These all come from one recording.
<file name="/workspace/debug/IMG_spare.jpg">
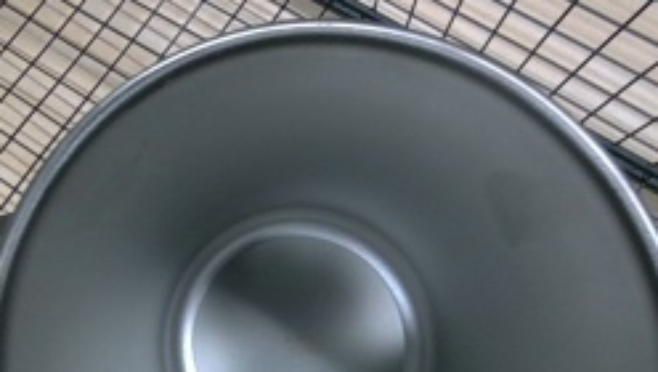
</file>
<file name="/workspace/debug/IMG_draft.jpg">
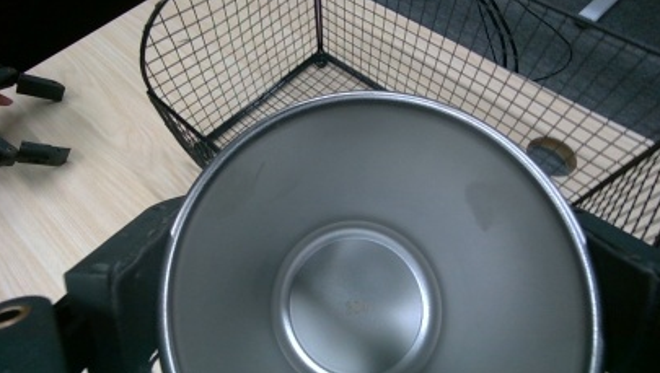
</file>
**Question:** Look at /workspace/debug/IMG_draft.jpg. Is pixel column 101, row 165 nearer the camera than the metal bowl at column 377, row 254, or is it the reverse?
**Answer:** the metal bowl at column 377, row 254

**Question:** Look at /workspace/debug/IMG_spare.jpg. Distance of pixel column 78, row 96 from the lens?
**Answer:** approximately 19.2 cm

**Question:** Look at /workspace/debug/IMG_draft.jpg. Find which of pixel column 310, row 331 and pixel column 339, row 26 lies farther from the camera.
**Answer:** pixel column 339, row 26

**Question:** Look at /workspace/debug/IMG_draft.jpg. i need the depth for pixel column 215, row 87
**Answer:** approximately 41.6 cm

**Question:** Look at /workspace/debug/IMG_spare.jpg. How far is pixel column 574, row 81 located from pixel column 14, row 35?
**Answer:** approximately 19.4 cm

